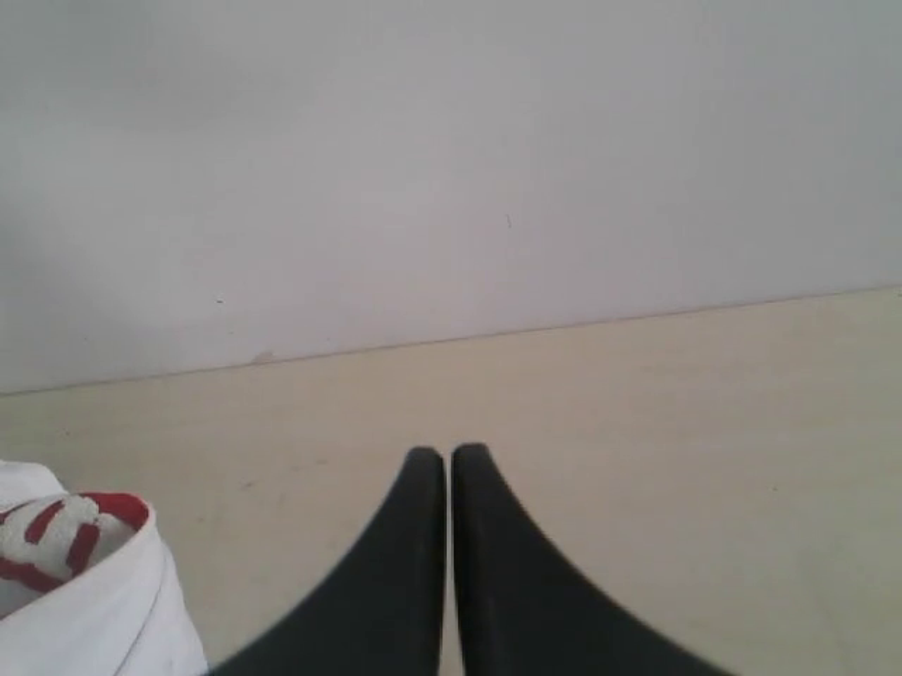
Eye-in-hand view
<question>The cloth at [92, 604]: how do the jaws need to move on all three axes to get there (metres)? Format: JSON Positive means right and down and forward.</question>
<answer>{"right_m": -0.160, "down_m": 0.161, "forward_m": 0.150}</answer>
